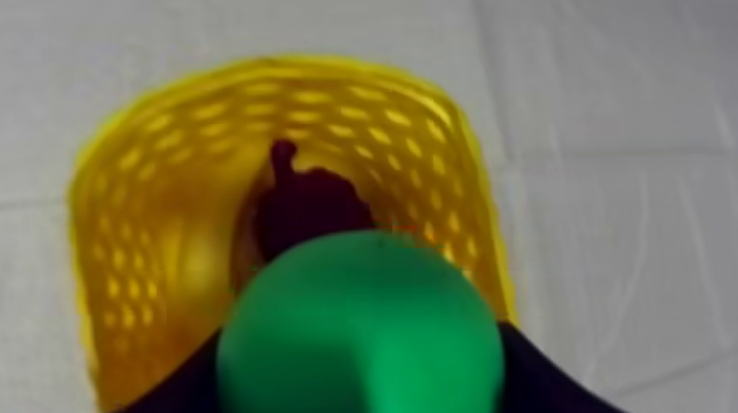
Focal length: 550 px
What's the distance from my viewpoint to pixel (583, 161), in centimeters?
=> Estimated at 37.9 centimeters.
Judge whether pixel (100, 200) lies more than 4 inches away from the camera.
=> Yes
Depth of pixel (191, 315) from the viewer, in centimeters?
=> Estimated at 27.5 centimeters.
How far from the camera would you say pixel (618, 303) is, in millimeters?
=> 361 millimeters, roughly.
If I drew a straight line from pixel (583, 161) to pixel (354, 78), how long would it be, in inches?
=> It's about 8.3 inches.
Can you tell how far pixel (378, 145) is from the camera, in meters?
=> Approximately 0.301 meters.
